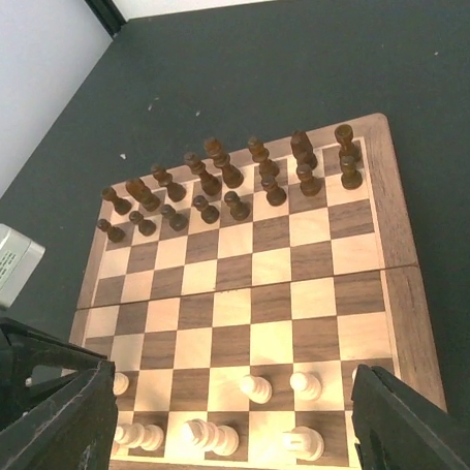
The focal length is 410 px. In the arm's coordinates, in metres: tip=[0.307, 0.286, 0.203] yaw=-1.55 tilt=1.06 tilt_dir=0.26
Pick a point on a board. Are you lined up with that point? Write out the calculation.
Board: at (305, 286)
Spot straight below the gripper: (351, 453)
Gap right in the image ≈ -0.016 m
Gap up in the image ≈ 0.107 m
Image right, in the arm's axes = (cos(yaw), sin(yaw)) = (cos(-1.55), sin(-1.55)) = (0.021, -1.000)
Image up, in the arm's axes = (-sin(yaw), cos(yaw)) = (1.000, 0.021)
Move = gap right × image right + gap up × image up = -0.016 × (0.021, -1.000) + 0.107 × (1.000, 0.021) = (0.107, 0.018) m
Goal = tip + move = (0.307, 0.286) + (0.107, 0.018) = (0.414, 0.304) m
Length of the move = √(0.107² + 0.018²) = 0.109 m
Lined up (within 0.02 m)? 0.109 ≥ 0.02, so no
